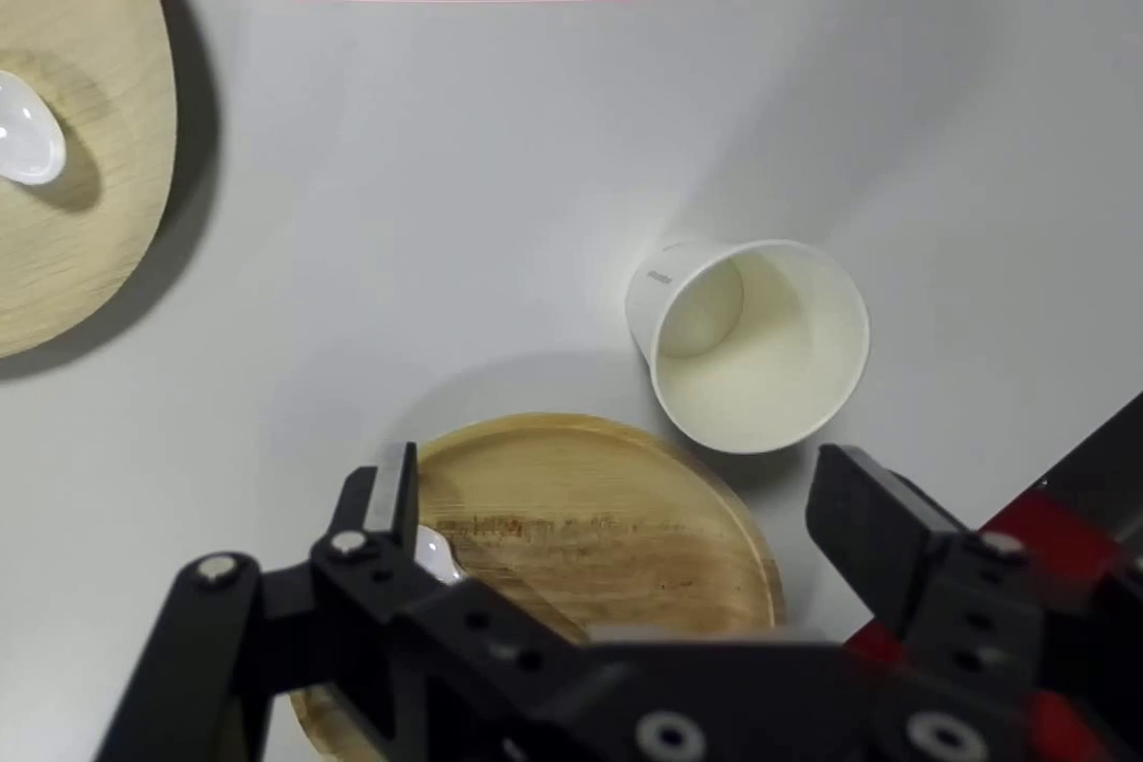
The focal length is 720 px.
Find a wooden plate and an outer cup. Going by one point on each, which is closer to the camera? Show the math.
Wooden plate: pixel (588, 520), depth ≈ 37.6 cm
Outer cup: pixel (748, 315), depth ≈ 33.8 cm
Depths: 33.8 < 37.6
Answer: outer cup
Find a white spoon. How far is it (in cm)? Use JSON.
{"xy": [10, 133], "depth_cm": 29.7}
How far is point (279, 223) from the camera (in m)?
0.327
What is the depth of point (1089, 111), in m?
0.328
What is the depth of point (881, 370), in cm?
36.2
